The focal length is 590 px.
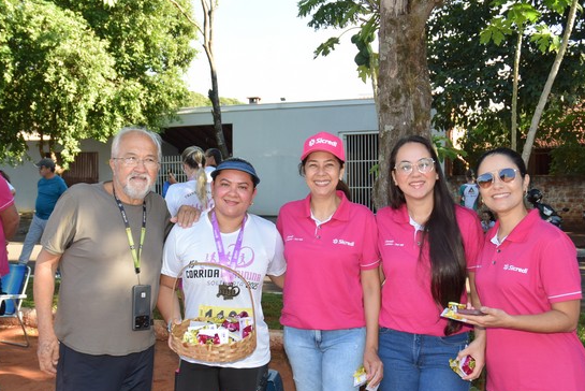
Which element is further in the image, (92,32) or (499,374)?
(92,32)

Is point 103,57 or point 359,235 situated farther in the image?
point 103,57

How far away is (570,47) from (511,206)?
1566cm

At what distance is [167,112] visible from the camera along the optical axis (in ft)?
72.5

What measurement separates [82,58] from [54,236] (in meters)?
15.6

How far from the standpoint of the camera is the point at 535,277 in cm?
269

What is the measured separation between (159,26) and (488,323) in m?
20.0

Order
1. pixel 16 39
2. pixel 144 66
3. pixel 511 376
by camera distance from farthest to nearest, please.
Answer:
pixel 144 66 → pixel 16 39 → pixel 511 376

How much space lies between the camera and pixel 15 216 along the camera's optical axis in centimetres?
501

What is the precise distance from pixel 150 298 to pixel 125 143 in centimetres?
83

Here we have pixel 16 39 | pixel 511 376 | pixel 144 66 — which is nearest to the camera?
pixel 511 376

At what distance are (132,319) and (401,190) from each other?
5.17ft

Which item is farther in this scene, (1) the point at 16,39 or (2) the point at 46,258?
(1) the point at 16,39

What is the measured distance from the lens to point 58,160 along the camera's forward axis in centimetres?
2085

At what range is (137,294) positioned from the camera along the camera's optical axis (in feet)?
10.1

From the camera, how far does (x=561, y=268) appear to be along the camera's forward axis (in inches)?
103

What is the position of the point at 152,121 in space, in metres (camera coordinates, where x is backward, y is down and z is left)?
(-21.53, -2.67, 5.08)

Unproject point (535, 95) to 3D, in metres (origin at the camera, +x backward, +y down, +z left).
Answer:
(-16.00, -2.64, -6.38)

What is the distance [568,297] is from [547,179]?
65.6 ft

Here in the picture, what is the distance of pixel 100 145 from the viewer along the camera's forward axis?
83.9ft

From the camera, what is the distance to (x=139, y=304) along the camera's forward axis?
3.07 m

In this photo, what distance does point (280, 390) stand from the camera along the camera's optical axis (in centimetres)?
374

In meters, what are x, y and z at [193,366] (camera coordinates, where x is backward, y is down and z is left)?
(-3.04, 0.89, 0.51)
